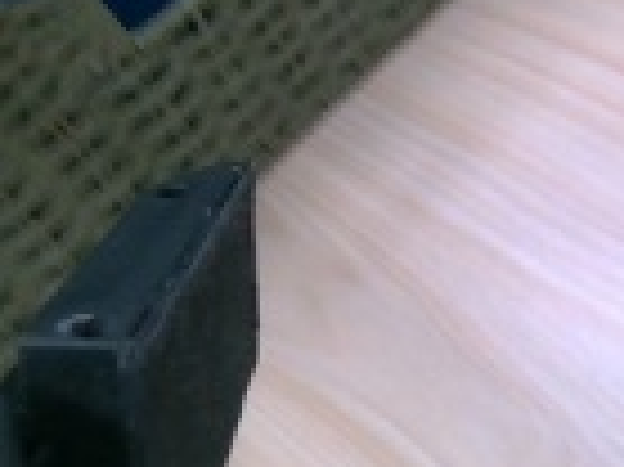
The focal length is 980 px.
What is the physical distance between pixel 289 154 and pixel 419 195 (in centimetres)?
5.9

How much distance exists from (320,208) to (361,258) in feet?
0.095

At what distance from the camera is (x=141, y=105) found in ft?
1.032

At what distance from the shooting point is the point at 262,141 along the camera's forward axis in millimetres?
348

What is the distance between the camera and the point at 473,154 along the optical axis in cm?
32.5

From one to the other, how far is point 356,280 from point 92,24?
0.112m

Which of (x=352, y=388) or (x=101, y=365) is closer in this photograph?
(x=101, y=365)

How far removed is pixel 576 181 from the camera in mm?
301

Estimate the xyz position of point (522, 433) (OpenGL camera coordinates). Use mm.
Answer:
(57, -53, -261)

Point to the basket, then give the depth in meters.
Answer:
(168, 24), 0.307 meters

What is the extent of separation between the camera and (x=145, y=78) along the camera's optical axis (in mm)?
311

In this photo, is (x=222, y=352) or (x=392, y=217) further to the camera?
(x=392, y=217)

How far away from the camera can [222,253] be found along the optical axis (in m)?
0.090

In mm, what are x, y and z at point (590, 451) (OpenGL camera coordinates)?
(73, -56, -251)

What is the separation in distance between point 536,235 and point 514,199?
0.017 meters

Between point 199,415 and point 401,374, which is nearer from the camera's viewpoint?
point 199,415

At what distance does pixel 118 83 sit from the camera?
306 mm

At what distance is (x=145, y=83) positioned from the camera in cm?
31.2
